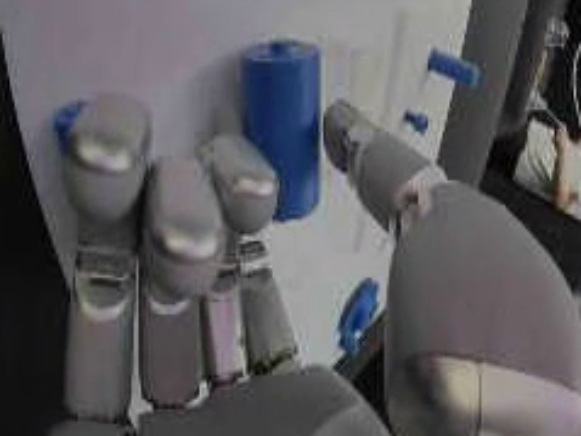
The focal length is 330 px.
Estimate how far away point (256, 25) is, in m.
0.14
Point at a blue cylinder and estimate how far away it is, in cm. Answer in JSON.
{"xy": [280, 81], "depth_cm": 12.4}
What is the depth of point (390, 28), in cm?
20.5
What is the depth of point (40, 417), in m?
0.12
